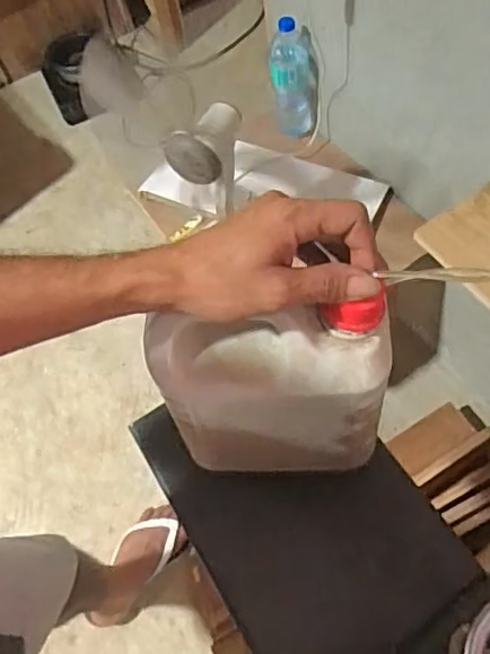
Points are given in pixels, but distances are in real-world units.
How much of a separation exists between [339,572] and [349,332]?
271 mm

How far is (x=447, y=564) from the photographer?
1.962 feet

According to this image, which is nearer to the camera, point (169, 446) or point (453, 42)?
point (169, 446)

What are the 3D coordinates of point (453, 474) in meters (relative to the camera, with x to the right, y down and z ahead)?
(0.390, 0.268, 1.204)

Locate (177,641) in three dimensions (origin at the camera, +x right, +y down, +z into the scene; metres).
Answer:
(-0.118, 0.563, 1.259)

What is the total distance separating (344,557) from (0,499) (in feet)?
3.136

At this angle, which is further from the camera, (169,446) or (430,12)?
(430,12)

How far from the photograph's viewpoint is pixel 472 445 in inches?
47.61

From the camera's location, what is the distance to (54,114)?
1.985 metres

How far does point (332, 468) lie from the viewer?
593 millimetres

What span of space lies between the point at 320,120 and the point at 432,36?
1.144ft

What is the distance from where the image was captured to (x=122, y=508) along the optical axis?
4.568 ft

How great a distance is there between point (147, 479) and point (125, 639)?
0.931ft

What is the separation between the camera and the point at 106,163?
186.5cm

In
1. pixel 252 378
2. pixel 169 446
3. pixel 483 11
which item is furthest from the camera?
pixel 483 11

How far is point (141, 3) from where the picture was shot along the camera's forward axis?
197.2 cm

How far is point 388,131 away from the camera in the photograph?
45.06 inches

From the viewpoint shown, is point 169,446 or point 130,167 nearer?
point 169,446

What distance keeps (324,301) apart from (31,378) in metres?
1.363

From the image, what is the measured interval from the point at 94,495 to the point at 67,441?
18.1 centimetres

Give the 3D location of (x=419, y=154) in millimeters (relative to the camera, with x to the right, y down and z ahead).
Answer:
(330, -327, 1142)

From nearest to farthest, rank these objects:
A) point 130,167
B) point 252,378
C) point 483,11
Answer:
point 252,378 < point 483,11 < point 130,167

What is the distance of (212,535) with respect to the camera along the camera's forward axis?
0.618 metres
